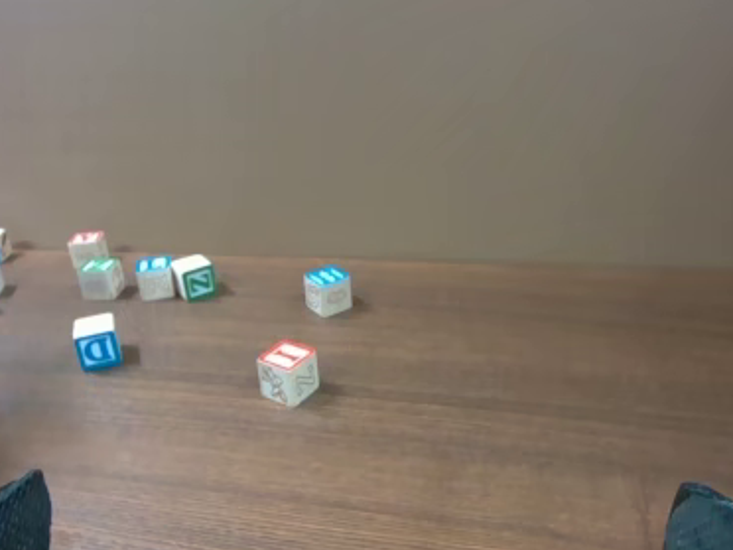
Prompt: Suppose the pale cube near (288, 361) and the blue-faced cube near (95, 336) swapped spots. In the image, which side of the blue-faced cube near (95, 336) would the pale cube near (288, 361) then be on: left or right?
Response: left

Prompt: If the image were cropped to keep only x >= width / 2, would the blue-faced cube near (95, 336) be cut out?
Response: yes

